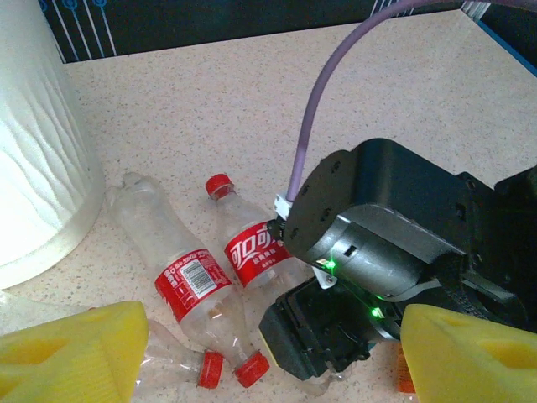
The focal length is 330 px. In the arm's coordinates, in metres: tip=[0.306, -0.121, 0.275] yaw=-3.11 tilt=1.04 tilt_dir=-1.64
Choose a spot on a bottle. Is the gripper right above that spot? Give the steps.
Bottle: at (204, 301)
Going straight down, the gripper lands at: (229, 380)
Error right in the image ≈ -0.030 m
Error up in the image ≈ 0.060 m
Image right, in the arm's axes = (cos(yaw), sin(yaw)) = (cos(-3.11), sin(-3.11)) = (-1.000, -0.032)
Image up, in the arm's axes = (-sin(yaw), cos(yaw)) = (0.032, -1.000)
Move = error right × image right + error up × image up = -0.030 × (-1.000, -0.032) + 0.060 × (0.032, -1.000) = (0.032, -0.059) m
Goal = tip + move = (0.306, -0.121) + (0.032, -0.059) = (0.338, -0.180) m
Length of the move = √(0.032² + (-0.059)²) = 0.067 m
Lined up (within 0.02 m)? 0.067 ≥ 0.02, so no
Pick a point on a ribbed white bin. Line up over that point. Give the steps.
Ribbed white bin: at (51, 172)
Going straight down, the gripper lands at: (229, 380)
Error right in the image ≈ -0.161 m
Error up in the image ≈ 0.137 m
Image right, in the arm's axes = (cos(yaw), sin(yaw)) = (cos(-3.11), sin(-3.11)) = (-1.000, -0.032)
Image up, in the arm's axes = (-sin(yaw), cos(yaw)) = (0.032, -1.000)
Move = error right × image right + error up × image up = -0.161 × (-1.000, -0.032) + 0.137 × (0.032, -1.000) = (0.165, -0.132) m
Goal = tip + move = (0.306, -0.121) + (0.165, -0.132) = (0.471, -0.253) m
Length of the move = √(0.165² + (-0.132)²) = 0.211 m
Lined up to begin with (within 0.02 m)? 0.211 ≥ 0.02, so no
